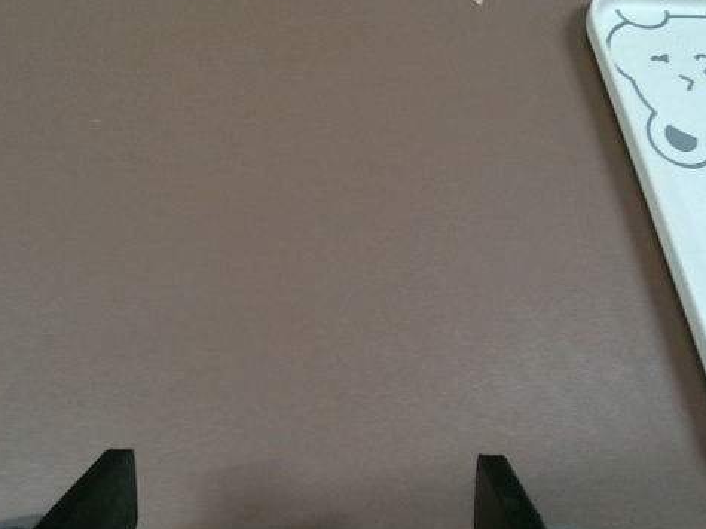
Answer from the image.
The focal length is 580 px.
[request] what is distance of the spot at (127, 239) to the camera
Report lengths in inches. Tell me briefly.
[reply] Around 9.0 inches.
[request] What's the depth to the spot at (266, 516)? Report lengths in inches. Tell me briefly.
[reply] Around 7.7 inches.
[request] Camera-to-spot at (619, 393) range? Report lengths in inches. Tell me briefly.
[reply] The spot at (619, 393) sits about 9.1 inches away.
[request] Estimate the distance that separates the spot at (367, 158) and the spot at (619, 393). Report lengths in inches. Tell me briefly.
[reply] About 5.7 inches.
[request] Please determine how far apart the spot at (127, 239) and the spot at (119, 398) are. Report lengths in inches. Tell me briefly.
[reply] Estimated: 2.5 inches.
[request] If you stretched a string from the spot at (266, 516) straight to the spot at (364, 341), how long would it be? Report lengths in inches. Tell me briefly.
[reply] 2.8 inches or so.
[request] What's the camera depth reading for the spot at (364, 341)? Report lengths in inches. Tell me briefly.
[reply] It's about 8.9 inches away.
